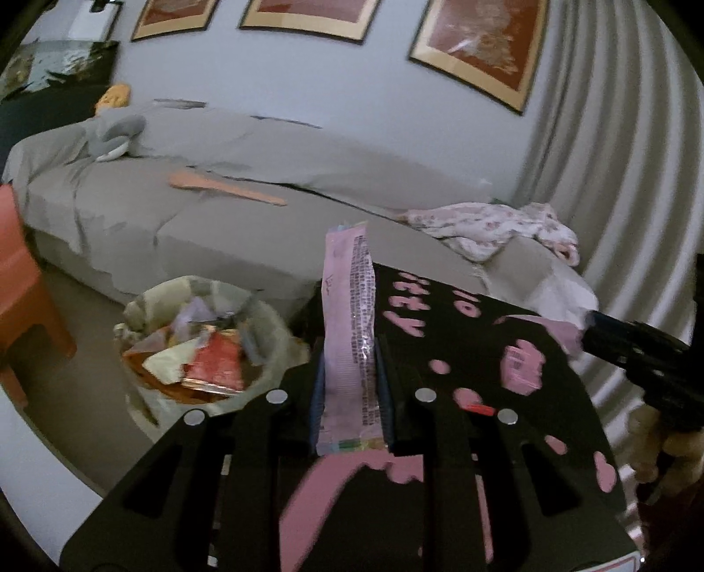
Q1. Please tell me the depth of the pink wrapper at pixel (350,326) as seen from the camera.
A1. About 0.111 meters.

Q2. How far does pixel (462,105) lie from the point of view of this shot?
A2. About 1.088 meters.

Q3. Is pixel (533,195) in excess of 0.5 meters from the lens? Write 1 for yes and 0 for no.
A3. 1

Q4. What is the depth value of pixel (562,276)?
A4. About 0.599 meters.

